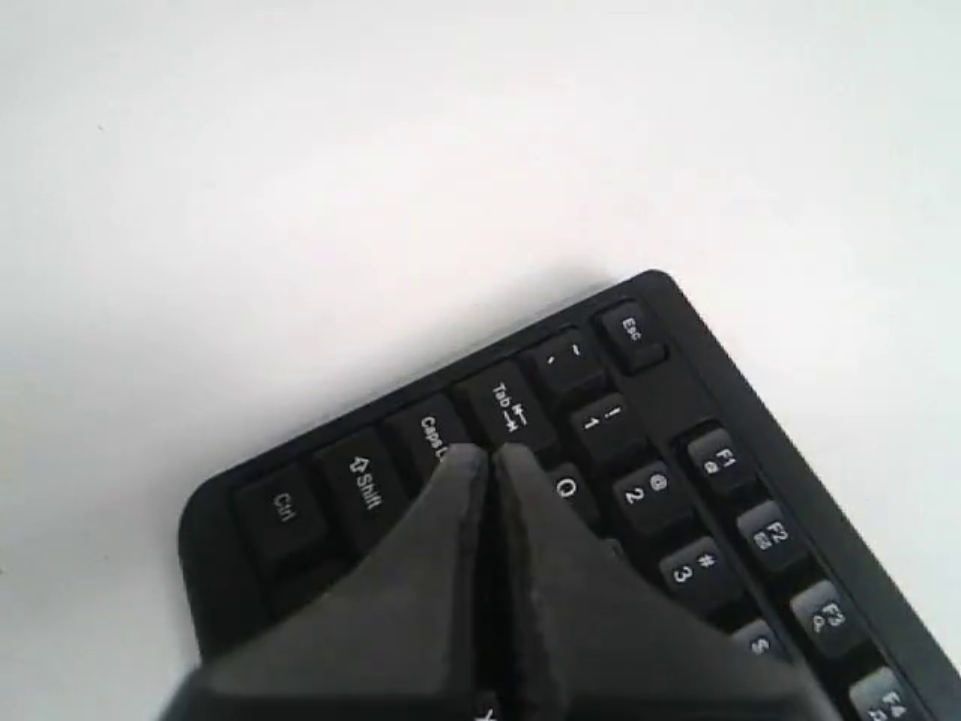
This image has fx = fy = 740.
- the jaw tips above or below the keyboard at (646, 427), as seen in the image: Below.
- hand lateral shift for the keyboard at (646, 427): 0.04m right.
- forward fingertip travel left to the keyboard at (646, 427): 0.06m.
